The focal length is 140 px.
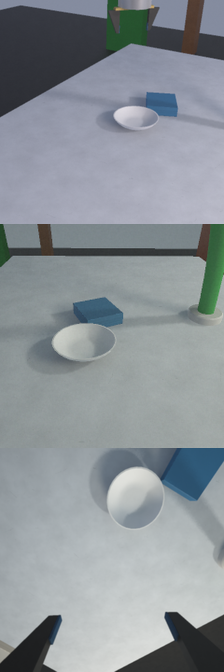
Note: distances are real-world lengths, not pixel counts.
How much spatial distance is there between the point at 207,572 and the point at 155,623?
260mm

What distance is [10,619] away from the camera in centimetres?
49.0

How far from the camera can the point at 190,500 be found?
13.54 inches

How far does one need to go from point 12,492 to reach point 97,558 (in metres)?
0.263

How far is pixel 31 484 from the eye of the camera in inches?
12.73

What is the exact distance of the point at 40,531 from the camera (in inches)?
14.52

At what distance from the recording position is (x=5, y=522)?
356mm

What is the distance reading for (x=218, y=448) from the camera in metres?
0.281

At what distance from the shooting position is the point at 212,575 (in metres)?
0.441

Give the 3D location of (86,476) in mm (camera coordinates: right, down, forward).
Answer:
(-60, -196, 321)

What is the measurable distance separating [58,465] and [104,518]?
0.512ft

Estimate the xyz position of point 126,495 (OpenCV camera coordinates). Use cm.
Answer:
(3.5, -15.8, 33.6)

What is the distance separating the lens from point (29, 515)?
351 millimetres

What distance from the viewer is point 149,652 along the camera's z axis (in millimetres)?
588

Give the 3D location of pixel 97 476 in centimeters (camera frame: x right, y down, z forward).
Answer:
(-3.5, -19.7, 32.1)

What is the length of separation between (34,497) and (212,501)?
0.450m

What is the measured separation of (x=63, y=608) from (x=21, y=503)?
13.67 inches
